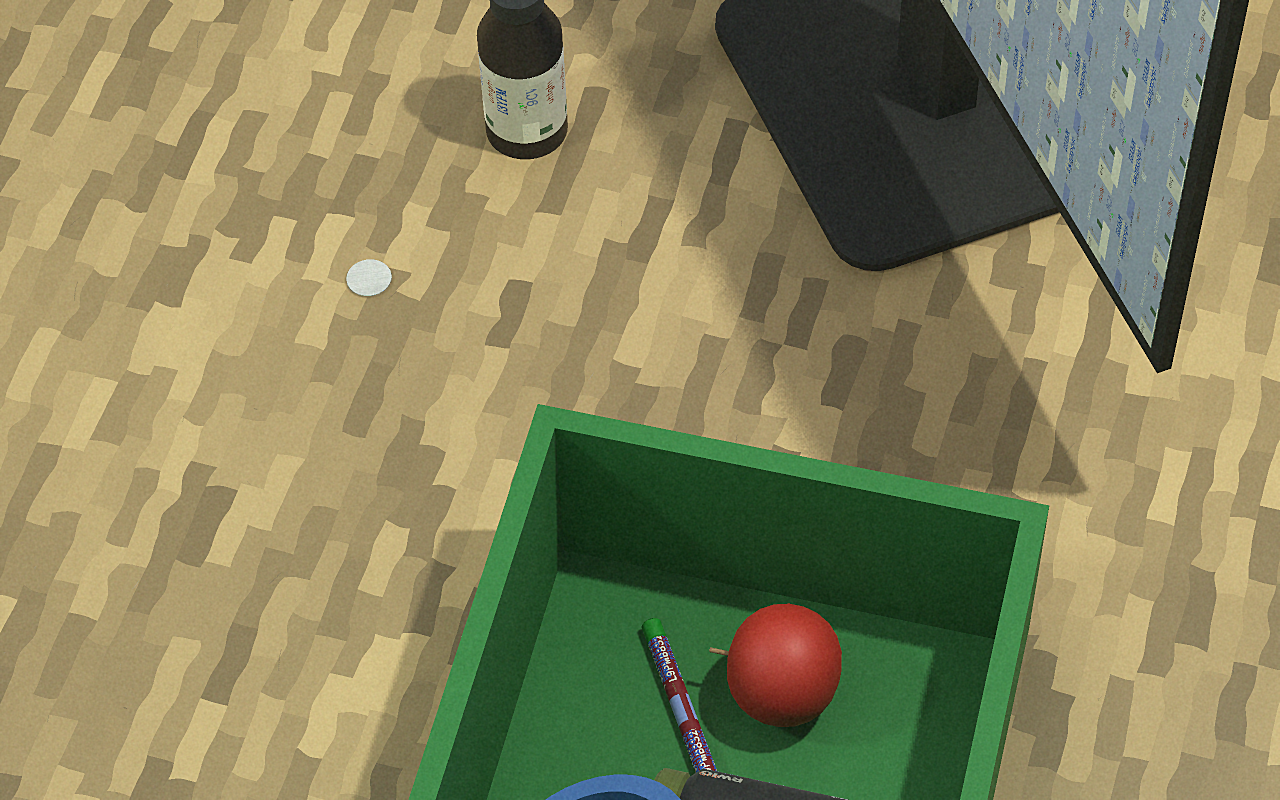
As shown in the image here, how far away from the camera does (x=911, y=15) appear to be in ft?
5.865

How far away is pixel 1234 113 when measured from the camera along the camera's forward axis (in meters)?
1.817

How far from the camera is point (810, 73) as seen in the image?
71.94 inches

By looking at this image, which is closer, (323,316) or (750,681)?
(750,681)

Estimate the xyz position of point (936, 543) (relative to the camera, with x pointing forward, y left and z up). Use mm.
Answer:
(1557, -148, -72)

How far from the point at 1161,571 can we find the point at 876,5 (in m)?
0.411

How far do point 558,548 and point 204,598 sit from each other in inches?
7.46

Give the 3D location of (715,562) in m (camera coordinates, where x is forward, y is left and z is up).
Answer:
(1.625, -0.039, -0.085)

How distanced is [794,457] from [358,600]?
25.7 cm

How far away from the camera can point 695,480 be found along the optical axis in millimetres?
1565

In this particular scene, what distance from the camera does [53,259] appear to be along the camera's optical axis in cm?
177.4

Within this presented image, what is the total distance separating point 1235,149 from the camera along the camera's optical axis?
1.802 metres

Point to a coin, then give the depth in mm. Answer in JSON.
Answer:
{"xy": [369, 278], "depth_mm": 1759}

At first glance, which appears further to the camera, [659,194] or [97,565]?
[659,194]

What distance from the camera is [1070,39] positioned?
153.5cm

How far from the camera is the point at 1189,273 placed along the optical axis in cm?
150.7

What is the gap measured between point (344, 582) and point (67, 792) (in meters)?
0.182

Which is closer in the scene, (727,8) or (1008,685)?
(1008,685)
